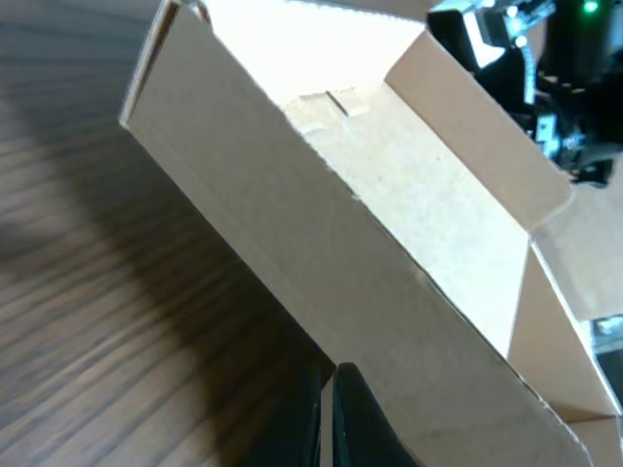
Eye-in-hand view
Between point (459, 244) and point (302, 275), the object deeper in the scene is point (459, 244).
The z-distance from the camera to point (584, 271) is thirty-three inches.
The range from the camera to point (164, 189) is eight inches.
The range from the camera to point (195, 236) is eight inches.
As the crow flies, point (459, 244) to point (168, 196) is five inches.
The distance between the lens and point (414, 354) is four inches.
